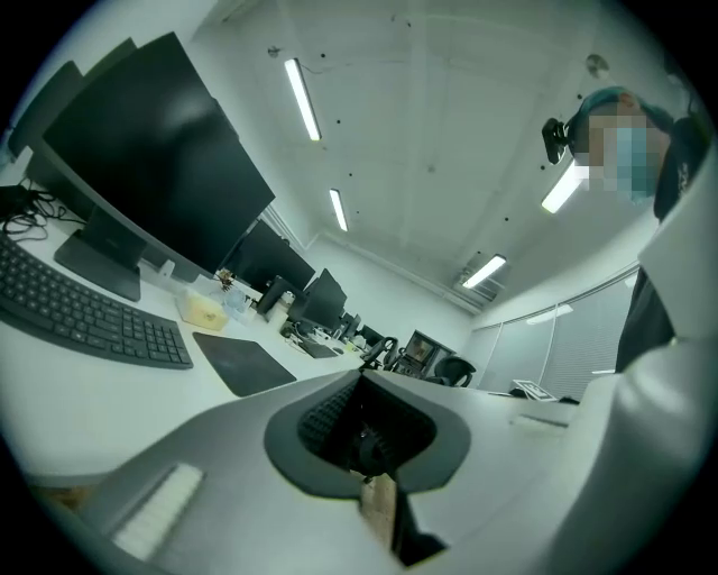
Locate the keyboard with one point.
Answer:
[79, 315]

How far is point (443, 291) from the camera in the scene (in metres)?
4.12

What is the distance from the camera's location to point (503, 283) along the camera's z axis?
315.4 centimetres

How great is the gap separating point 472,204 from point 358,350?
2.98 metres

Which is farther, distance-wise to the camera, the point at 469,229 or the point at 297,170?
the point at 297,170

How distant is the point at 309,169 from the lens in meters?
3.46

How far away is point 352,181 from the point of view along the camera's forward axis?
331.4 centimetres

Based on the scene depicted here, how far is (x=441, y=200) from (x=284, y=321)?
3.13 meters

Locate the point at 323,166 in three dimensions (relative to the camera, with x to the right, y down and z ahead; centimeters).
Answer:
(-78.5, -263.2, 325.9)

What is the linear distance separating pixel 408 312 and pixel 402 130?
3.80m

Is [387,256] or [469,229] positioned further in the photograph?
[387,256]

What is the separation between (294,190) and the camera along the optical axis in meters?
3.81

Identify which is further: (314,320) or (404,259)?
(404,259)

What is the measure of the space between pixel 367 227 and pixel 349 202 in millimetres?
847

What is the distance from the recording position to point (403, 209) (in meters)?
3.34

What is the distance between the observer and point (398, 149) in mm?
2254

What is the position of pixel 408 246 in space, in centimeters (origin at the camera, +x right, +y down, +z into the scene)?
(130.7, -102.6, 428.5)

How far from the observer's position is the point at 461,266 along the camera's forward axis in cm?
384.5
